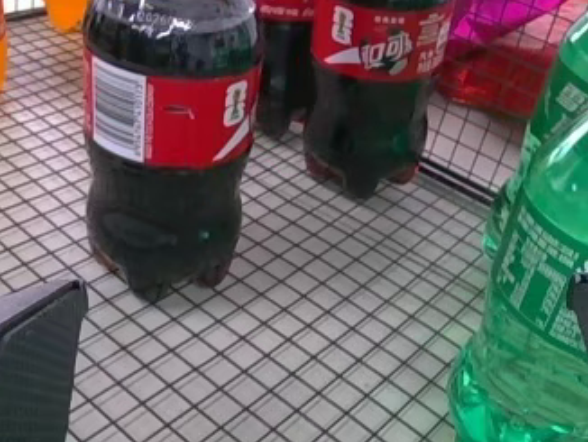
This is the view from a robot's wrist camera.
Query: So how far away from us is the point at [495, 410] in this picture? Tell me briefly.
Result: 21.9 centimeters from the camera.
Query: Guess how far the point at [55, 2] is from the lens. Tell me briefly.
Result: About 44.9 centimeters.
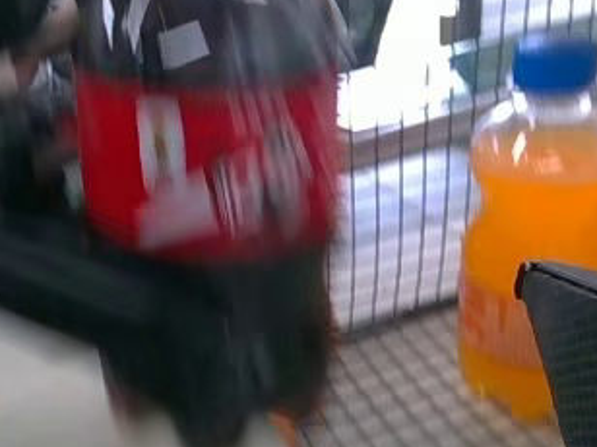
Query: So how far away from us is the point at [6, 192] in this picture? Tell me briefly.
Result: 17.7 centimeters from the camera.
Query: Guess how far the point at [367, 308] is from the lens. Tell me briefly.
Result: About 42.4 centimeters.
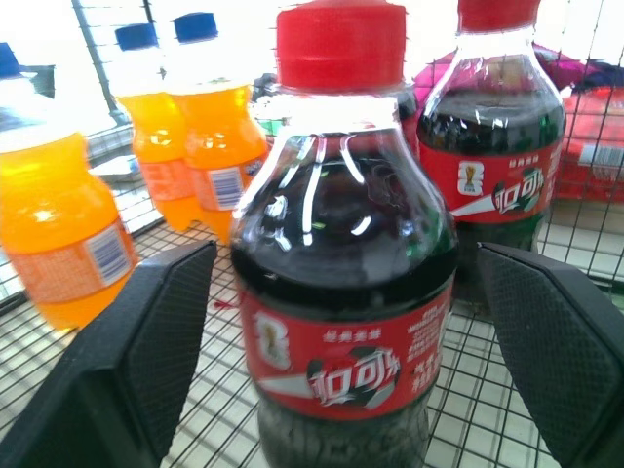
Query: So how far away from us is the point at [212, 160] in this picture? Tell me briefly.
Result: 27.5 centimeters from the camera.
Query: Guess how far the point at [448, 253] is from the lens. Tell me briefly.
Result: About 9.3 centimeters.
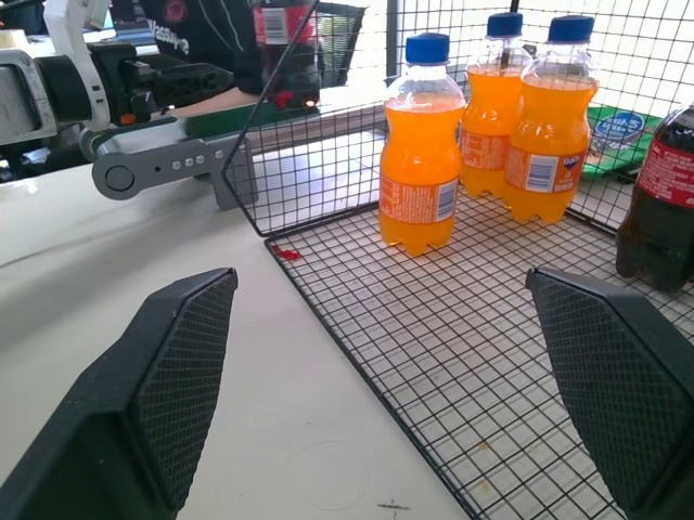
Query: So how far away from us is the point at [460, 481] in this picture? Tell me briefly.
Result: 19.9 centimeters from the camera.
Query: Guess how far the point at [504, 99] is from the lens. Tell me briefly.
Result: About 36.3 centimeters.
